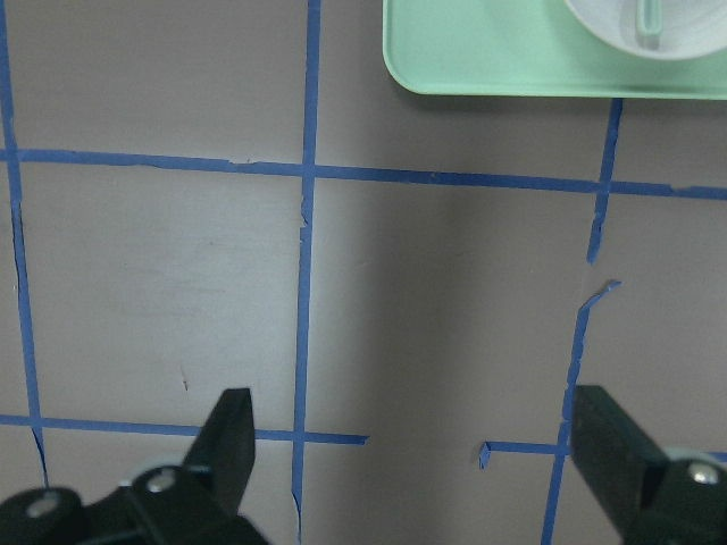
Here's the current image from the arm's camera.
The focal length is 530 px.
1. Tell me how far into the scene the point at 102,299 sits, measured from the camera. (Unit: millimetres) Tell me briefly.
About 448 mm.
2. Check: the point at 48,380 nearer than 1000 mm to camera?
yes
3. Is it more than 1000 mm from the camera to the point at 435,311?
no
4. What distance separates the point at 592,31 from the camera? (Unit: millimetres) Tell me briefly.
I'd estimate 385 mm.
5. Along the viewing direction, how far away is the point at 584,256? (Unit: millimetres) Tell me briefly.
It's 441 mm away.
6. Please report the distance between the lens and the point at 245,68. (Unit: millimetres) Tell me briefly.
Close to 407 mm.
